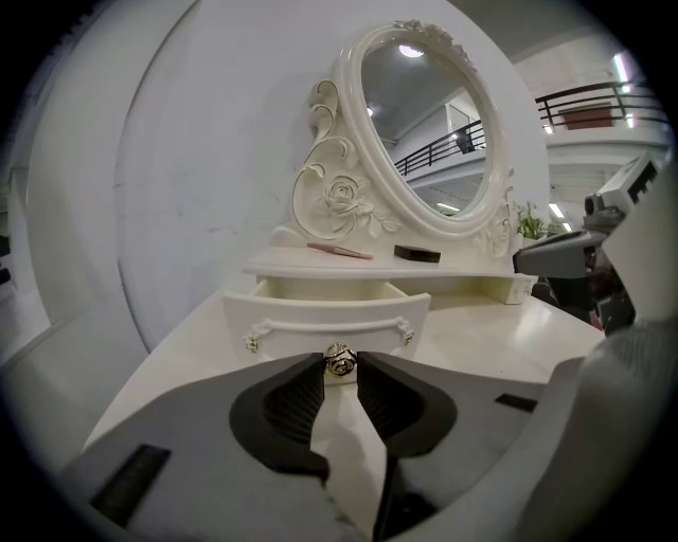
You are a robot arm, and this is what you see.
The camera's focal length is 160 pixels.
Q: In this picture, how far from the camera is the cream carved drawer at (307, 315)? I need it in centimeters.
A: 10.7 cm
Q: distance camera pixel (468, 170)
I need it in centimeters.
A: 265.0 cm
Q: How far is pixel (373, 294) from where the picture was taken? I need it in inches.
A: 7.9 in
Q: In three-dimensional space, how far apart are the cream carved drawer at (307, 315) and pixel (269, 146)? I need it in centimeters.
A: 32.7 cm
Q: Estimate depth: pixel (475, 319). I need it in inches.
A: 9.9 in
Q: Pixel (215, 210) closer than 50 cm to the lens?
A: Yep
